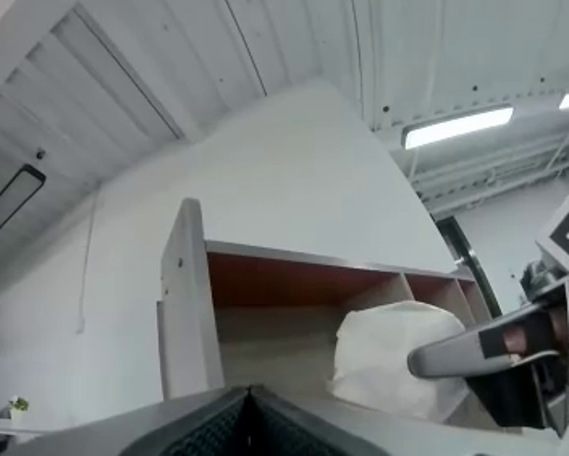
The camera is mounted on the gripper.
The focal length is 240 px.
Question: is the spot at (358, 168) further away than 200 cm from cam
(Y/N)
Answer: N

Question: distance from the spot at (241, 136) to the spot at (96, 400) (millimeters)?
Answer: 1786 mm

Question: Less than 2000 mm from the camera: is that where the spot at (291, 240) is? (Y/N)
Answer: Y

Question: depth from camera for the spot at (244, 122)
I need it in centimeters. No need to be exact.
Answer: 159 cm

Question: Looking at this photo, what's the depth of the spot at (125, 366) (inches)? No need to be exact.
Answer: 36 in

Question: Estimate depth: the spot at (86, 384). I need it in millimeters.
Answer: 914 mm

